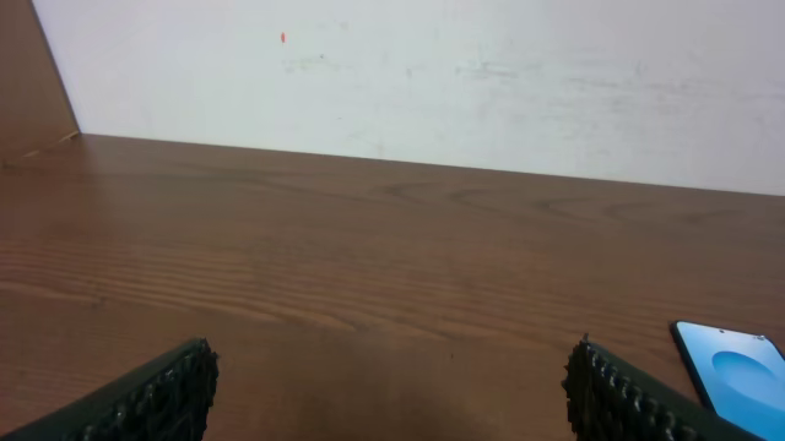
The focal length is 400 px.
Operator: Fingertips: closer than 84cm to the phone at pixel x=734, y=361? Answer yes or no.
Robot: Yes
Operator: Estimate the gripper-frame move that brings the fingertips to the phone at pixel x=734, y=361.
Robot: 26.2cm to the right, 16.0cm down, 15.6cm forward
